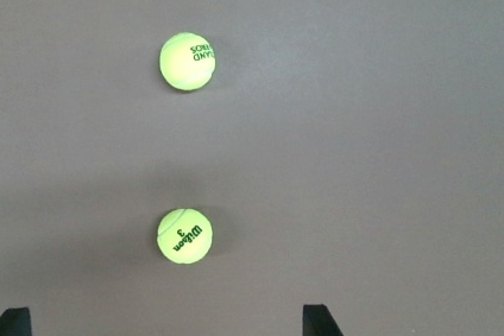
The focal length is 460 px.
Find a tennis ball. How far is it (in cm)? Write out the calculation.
Pixel: (188, 61)
Endpoints: (167, 41), (206, 81)
Size in pixels = √((206 − 167)² + (81 − 41)²) = 56 px
True size ≈ 6.6 cm
Distance from the camera = focal length × true size / size in pixels = 460 × 6.6 / 56 = 54.2 cm
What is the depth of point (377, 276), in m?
0.615
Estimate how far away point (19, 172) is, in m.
0.600
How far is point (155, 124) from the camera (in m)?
0.597
